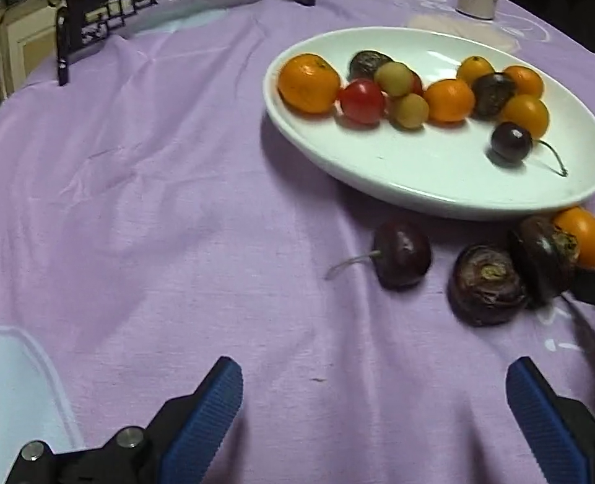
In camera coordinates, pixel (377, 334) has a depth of 15.6cm.
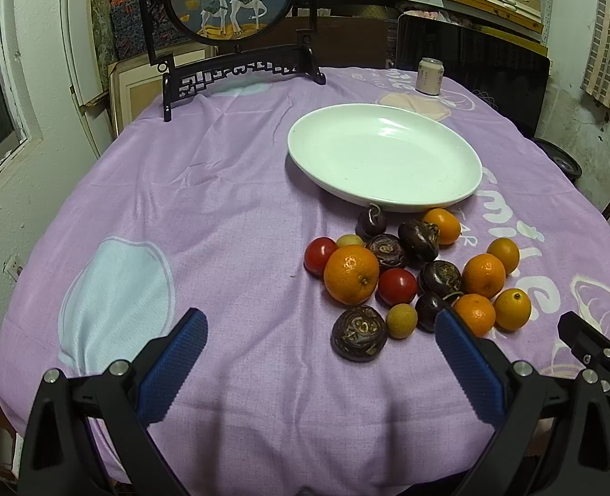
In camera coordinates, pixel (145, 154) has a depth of 39.1cm.
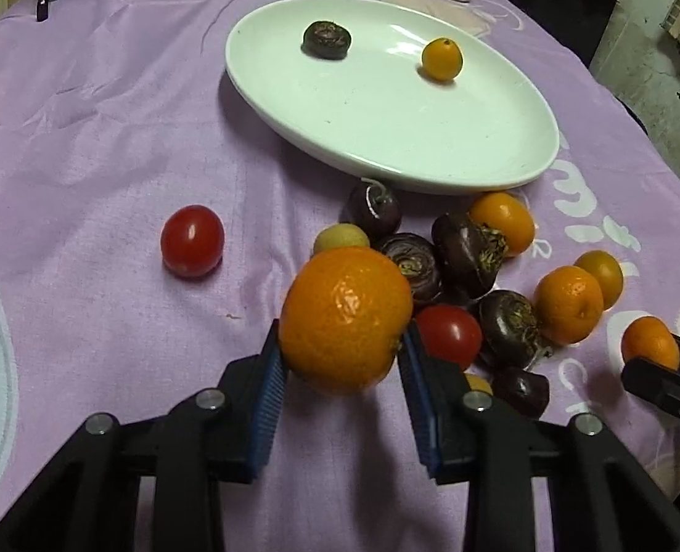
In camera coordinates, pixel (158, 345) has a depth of 14.2cm.
